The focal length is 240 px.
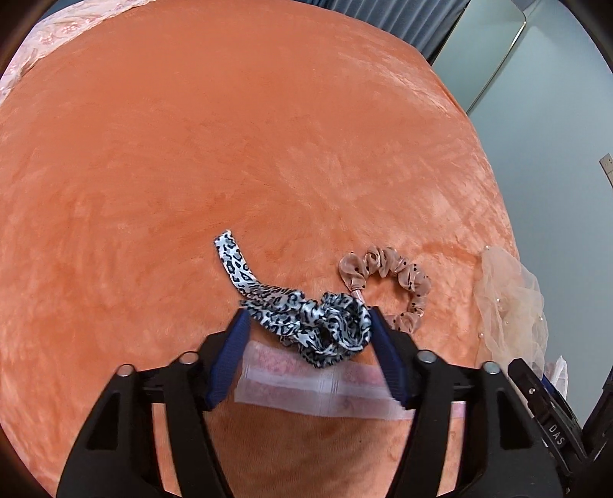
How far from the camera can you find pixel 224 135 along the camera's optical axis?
183 mm

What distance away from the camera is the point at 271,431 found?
109 millimetres

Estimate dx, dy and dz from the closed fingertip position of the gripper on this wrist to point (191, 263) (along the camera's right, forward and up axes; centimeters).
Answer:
(-7.3, 0.5, 2.6)

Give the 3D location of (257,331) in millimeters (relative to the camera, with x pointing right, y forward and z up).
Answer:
(-30, 131, -49)

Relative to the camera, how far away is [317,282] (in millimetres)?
156

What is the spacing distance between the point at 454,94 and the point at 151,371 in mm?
2124

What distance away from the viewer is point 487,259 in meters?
0.19

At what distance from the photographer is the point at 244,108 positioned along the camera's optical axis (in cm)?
20.5

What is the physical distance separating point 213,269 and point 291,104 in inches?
7.80

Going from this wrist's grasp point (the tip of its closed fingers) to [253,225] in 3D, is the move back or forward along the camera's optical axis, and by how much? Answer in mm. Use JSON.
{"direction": "forward", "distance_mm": 28}

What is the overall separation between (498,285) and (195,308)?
0.25 metres

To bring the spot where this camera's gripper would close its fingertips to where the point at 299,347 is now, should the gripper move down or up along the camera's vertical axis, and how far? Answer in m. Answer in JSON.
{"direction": "down", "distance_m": 0.022}

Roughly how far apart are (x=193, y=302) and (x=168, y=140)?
14.2 cm

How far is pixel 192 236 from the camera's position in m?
0.14

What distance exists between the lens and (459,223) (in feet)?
0.76

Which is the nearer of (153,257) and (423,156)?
(153,257)

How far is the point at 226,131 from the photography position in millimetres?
185

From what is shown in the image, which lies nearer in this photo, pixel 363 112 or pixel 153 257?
pixel 153 257

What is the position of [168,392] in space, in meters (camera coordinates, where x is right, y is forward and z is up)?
(-0.042, 0.052, -0.043)

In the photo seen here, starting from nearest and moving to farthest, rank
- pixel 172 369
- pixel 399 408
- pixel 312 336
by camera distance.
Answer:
1. pixel 172 369
2. pixel 312 336
3. pixel 399 408

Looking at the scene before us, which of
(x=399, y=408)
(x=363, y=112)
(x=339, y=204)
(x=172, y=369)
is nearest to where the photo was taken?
(x=172, y=369)

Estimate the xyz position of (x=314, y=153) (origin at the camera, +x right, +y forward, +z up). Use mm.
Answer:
(6, 203, 87)

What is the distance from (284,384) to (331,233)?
11.0 cm

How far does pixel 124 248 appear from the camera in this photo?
12.4 centimetres

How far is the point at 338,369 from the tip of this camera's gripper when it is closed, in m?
0.04

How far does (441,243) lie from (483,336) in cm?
10.9
